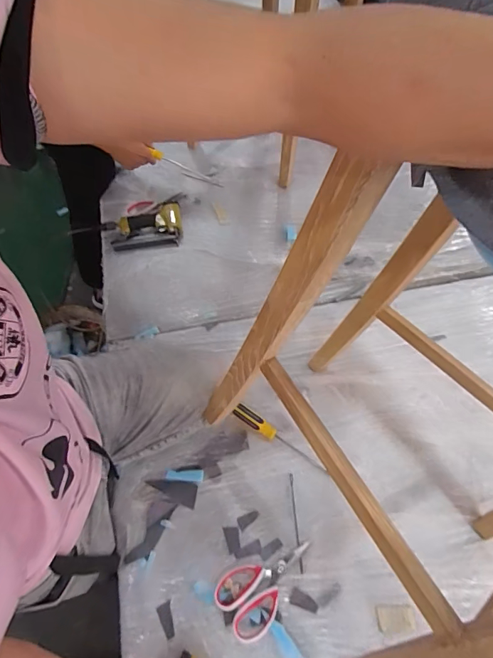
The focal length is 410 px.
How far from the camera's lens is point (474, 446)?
854 millimetres

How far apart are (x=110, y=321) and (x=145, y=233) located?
0.274m

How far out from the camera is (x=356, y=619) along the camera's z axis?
70.4 cm

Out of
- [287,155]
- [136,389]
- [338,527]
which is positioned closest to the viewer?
[136,389]

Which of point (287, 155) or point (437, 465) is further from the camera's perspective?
point (287, 155)

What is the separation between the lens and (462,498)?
0.802 meters

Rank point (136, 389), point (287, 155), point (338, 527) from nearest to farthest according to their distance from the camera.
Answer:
1. point (136, 389)
2. point (338, 527)
3. point (287, 155)

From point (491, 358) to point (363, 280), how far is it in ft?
1.091

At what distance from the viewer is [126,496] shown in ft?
2.547

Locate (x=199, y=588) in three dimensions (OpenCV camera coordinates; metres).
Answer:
(-0.081, 0.437, 0.714)

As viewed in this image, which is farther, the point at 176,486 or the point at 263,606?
the point at 176,486

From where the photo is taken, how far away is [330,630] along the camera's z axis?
0.696 meters

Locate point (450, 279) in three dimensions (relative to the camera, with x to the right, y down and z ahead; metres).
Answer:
(0.527, -0.129, 1.076)

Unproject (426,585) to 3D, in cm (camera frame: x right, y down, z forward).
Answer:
(18.9, 27.0, 45.3)

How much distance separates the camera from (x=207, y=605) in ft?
2.309

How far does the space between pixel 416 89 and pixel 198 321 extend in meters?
0.827

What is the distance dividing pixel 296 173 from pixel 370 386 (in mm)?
709

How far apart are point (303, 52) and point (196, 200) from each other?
40.48 inches

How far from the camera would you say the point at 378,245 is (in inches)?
42.74

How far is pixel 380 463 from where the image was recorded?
2.720 feet

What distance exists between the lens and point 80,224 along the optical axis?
1.127 metres

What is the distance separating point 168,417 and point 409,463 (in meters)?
0.481
